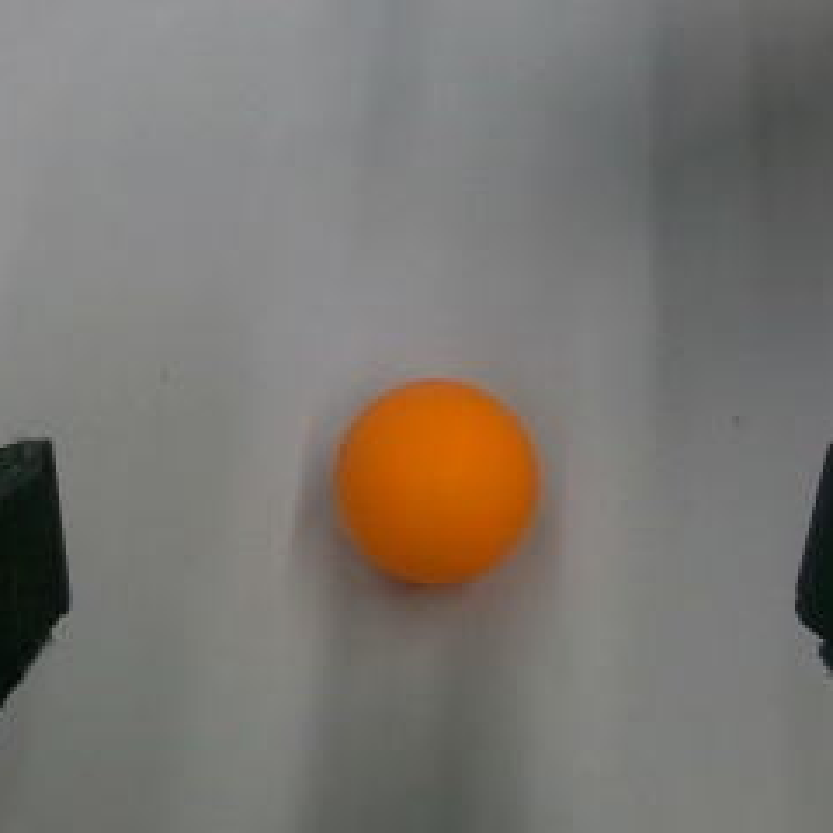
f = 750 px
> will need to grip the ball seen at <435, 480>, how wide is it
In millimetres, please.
approx. 38mm
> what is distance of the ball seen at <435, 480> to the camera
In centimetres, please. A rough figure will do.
approx. 13cm
